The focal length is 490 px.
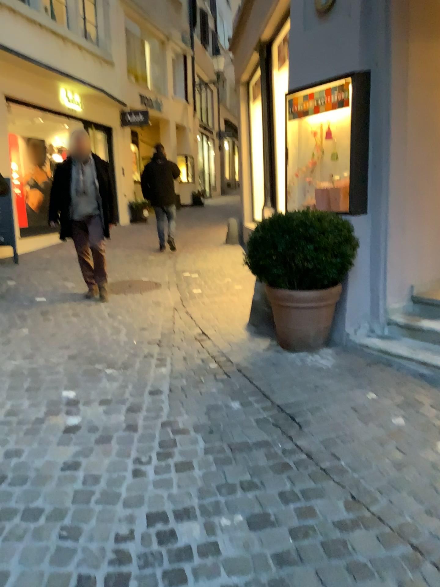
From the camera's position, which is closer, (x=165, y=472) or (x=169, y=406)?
(x=165, y=472)

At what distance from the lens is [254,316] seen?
425 cm

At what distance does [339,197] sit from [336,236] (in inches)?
21.3

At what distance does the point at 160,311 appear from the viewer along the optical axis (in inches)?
184

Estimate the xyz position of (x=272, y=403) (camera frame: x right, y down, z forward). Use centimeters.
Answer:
(30, 66, 276)

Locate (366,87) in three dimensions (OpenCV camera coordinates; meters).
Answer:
(1.03, -1.39, 3.39)

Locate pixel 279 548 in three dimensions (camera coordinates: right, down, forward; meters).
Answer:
(0.21, 0.89, 1.67)

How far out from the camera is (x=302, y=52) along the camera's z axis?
3.76 m

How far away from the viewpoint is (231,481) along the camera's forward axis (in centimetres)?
205

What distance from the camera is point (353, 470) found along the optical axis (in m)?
2.12

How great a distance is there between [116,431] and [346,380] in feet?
4.71

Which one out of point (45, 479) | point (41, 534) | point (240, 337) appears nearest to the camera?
point (41, 534)

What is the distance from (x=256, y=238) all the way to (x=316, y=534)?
1991 millimetres

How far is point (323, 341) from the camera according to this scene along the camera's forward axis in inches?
142

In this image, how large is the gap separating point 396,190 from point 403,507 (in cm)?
240

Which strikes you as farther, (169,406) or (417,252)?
(417,252)

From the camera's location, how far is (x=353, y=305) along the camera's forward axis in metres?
3.67

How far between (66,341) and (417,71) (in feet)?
11.0

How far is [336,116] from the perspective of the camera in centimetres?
368

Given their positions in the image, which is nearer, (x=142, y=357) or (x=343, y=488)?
(x=343, y=488)

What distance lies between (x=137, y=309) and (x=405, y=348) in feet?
8.31

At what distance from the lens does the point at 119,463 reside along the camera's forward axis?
2.19m

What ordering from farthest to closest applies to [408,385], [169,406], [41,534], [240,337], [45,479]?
1. [240,337]
2. [408,385]
3. [169,406]
4. [45,479]
5. [41,534]
